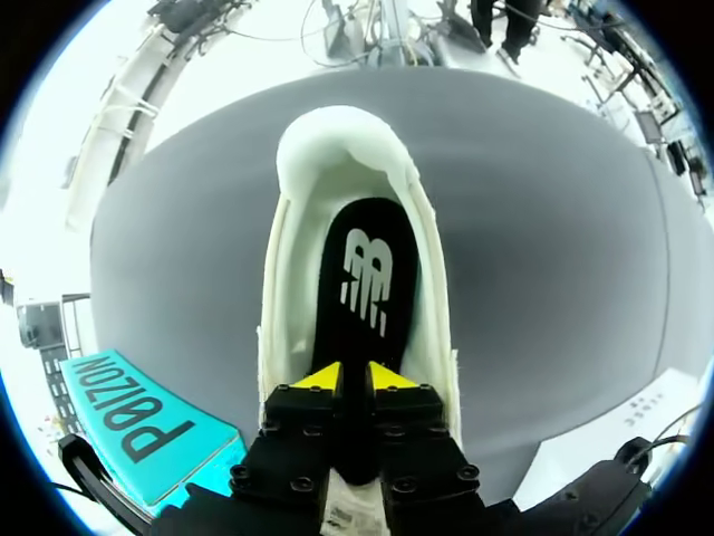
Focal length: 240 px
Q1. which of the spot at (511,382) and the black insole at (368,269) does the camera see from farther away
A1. The spot at (511,382)

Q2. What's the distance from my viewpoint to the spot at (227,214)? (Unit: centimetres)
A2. 20.4 cm

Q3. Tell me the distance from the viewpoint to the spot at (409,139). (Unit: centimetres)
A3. 17.2 cm

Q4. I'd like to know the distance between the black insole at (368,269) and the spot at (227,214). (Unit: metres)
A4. 0.165 m

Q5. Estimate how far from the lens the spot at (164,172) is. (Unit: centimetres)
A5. 23.4 cm

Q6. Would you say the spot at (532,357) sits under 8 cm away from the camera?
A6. No

